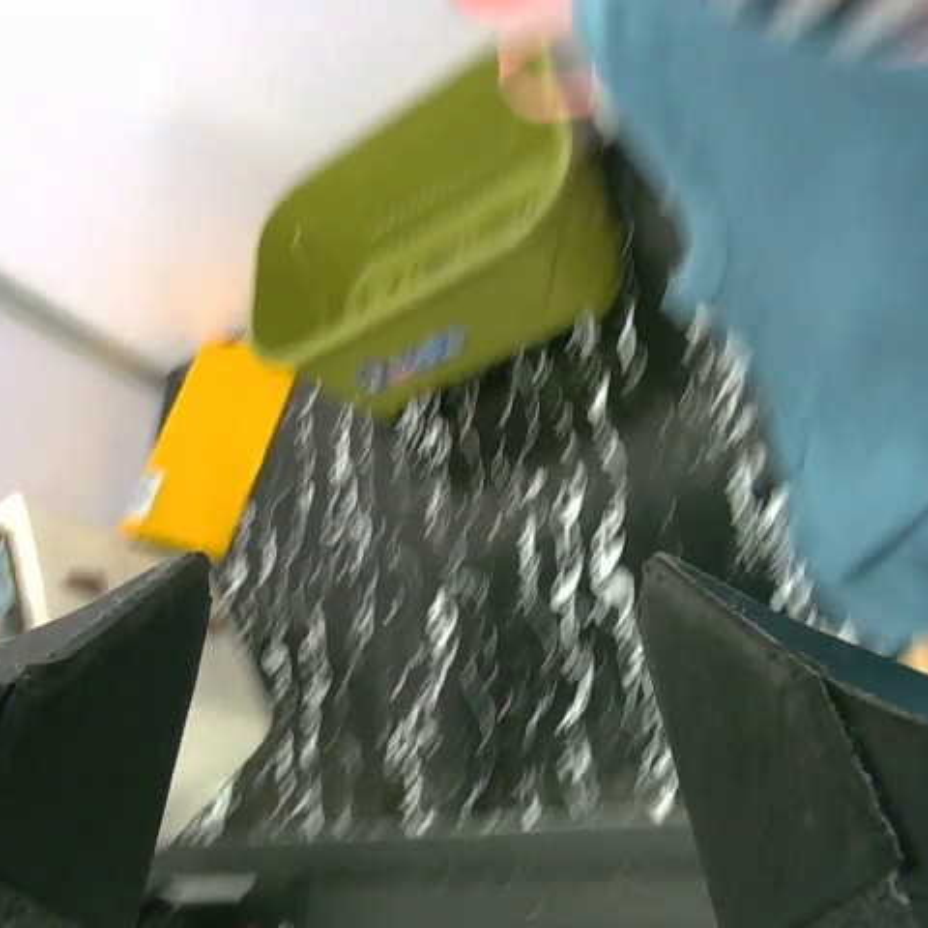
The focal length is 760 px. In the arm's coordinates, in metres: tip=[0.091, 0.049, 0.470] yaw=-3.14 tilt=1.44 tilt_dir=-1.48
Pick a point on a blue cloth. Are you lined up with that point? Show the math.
Blue cloth: at (857, 198)
Where the gripper would land if lowered straight down: (850, 809)
Offset right in the picture ≈ 0.107 m
Offset up in the picture ≈ 0.198 m
Picture right, in the arm's axes = (cos(yaw), sin(yaw)) = (cos(-3.14), sin(-3.14)) = (-1.000, -0.002)
Picture up, in the arm's axes = (-sin(yaw), cos(yaw)) = (0.002, -1.000)
Move = offset right × picture right + offset up × picture up = 0.107 × (-1.000, -0.002) + 0.198 × (0.002, -1.000) = (-0.107, -0.198) m
Goal = tip + move = (0.091, 0.049) + (-0.107, -0.198) = (-0.016, -0.149) m
Length of the move = √((-0.107)² + (-0.198)²) = 0.225 m
Lined up (within 0.02 m)? 0.225 ≥ 0.02, so no
